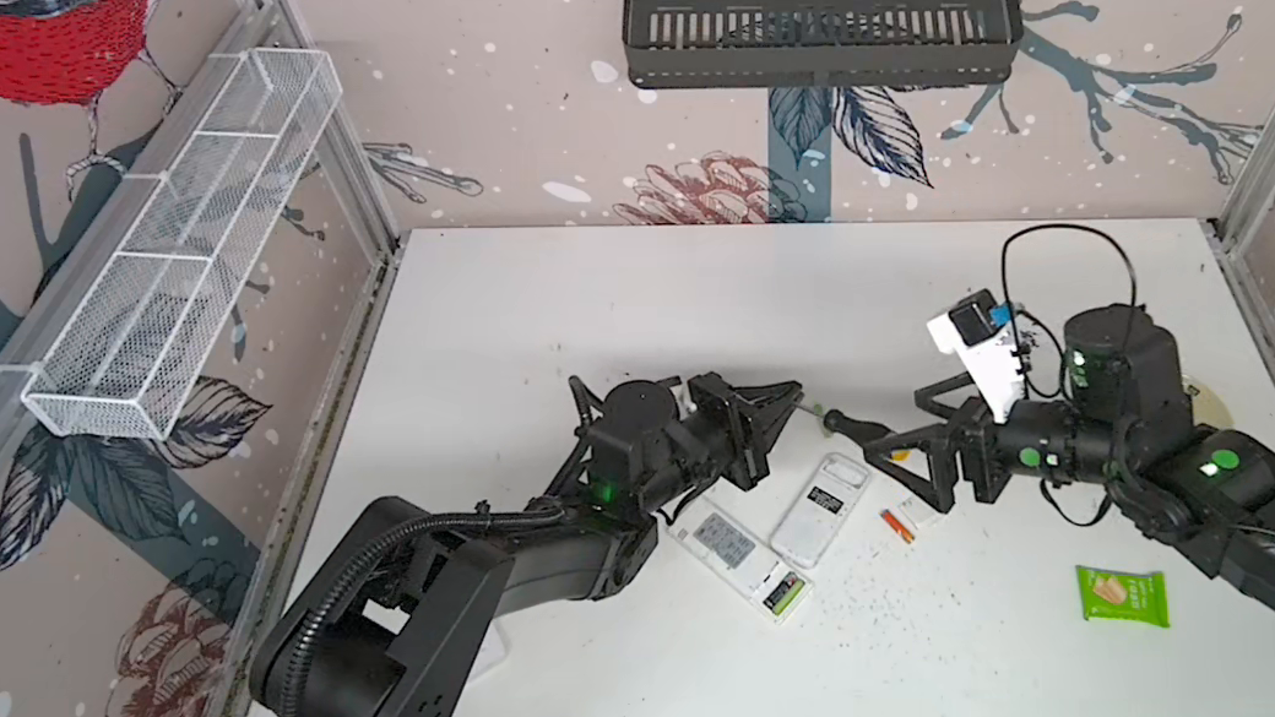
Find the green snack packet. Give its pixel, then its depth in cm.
(1106, 596), 89.0 cm
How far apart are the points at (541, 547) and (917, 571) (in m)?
0.467
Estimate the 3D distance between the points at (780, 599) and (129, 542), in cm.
59.3
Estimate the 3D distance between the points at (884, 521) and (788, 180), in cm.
49.2
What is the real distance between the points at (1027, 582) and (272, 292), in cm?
88.6
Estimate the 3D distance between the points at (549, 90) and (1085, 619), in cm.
84.3
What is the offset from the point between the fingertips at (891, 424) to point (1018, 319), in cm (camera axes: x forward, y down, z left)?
-9.5, -8.8, -7.7
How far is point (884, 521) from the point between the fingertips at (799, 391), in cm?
19.6
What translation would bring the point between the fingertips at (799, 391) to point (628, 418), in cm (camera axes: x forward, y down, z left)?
-15.9, 0.6, 14.1
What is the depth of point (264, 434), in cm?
100.7
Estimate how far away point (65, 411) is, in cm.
67.6
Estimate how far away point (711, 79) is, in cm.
92.7
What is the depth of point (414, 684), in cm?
45.6
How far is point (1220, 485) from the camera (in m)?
0.544
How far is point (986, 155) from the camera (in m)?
1.190
